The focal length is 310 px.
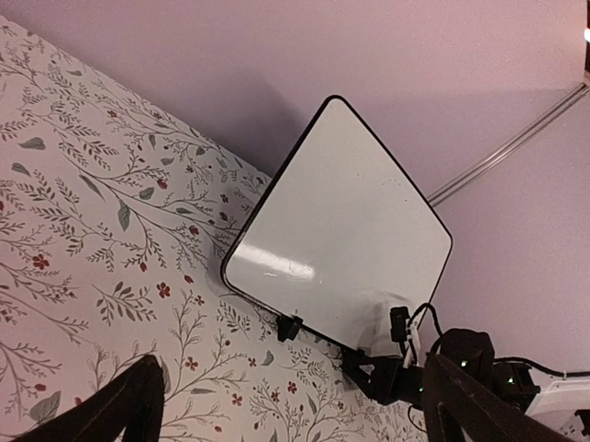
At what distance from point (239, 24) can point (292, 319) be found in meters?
0.43

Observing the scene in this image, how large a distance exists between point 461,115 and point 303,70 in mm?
431

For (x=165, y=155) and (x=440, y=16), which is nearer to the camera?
(x=165, y=155)

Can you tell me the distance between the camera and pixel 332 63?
1.654ft

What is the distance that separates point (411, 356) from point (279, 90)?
48.4 centimetres

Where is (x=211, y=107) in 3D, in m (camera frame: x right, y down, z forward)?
(-0.141, -0.192, 0.516)

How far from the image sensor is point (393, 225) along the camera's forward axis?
1.541ft

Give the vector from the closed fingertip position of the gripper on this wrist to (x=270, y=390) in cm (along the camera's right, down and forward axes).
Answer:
(-2.5, 14.8, 22.9)

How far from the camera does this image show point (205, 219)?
414mm

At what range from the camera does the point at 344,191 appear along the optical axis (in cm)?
40.3

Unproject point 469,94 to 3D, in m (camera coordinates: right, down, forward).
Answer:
(0.417, -0.288, 0.620)

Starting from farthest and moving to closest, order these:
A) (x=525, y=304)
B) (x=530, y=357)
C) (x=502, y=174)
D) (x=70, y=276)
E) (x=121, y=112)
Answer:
(x=502, y=174), (x=525, y=304), (x=530, y=357), (x=121, y=112), (x=70, y=276)

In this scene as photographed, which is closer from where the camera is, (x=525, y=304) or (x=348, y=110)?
(x=348, y=110)

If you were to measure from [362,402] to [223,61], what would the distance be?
59.6 centimetres

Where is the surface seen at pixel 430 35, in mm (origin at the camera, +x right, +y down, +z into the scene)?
(262, -342, 486)

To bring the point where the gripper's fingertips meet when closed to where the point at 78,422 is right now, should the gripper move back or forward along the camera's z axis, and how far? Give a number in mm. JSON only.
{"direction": "back", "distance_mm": 43}

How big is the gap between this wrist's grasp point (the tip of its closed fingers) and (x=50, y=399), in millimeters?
195

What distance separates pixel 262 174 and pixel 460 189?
63.9 centimetres

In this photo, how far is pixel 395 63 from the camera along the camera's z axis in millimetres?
526

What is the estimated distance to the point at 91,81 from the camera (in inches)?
14.31

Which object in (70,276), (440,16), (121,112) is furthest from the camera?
(440,16)

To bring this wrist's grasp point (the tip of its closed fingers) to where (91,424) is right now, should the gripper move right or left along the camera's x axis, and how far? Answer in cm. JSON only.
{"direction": "left", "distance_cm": 4.7}

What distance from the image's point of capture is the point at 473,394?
0.06 meters

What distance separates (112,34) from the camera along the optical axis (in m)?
0.36

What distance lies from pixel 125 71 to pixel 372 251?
1.567 ft

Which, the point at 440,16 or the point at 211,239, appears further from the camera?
the point at 440,16

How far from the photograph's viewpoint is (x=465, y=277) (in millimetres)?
789
